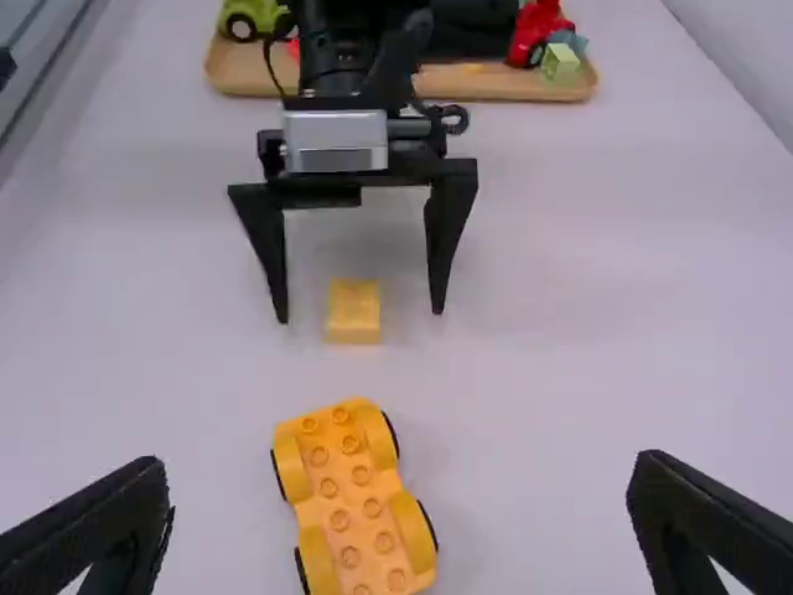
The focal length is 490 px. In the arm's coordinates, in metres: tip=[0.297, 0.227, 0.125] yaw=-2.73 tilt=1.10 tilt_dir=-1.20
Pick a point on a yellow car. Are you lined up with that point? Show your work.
Yellow car: at (367, 533)
Going straight down, the gripper lands at: (378, 582)
Error right in the image ≈ -0.005 m
Error up in the image ≈ 0.019 m
Image right, in the arm's axes = (cos(yaw), sin(yaw)) = (cos(-2.73), sin(-2.73)) = (-0.916, -0.400)
Image up, in the arm's axes = (-sin(yaw), cos(yaw)) = (0.400, -0.916)
Move = error right × image right + error up × image up = -0.005 × (-0.916, -0.400) + 0.019 × (0.400, -0.916) = (0.012, -0.015) m
New position = tip + move = (0.297, 0.227) + (0.012, -0.015) = (0.309, 0.212) m
Distance to move = √(0.012² + (-0.015)²) = 0.019 m
Lined up (within 0.02 m)? 0.019 < 0.02, so yes
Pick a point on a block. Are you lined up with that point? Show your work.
Block: at (353, 322)
Going straight down, the gripper lands at: (378, 582)
Error right in the image ≈ -0.017 m
Error up in the image ≈ 0.135 m
Image right, in the arm's axes = (cos(yaw), sin(yaw)) = (cos(-2.73), sin(-2.73)) = (-0.916, -0.400)
Image up, in the arm's axes = (-sin(yaw), cos(yaw)) = (0.400, -0.916)
Move = error right × image right + error up × image up = -0.017 × (-0.916, -0.400) + 0.135 × (0.400, -0.916) = (0.070, -0.117) m
New position = tip + move = (0.297, 0.227) + (0.070, -0.117) = (0.367, 0.110) m
Distance to move = √(0.070² + (-0.117)²) = 0.136 m
Lined up (within 0.02 m)? 0.136 ≥ 0.02, so no
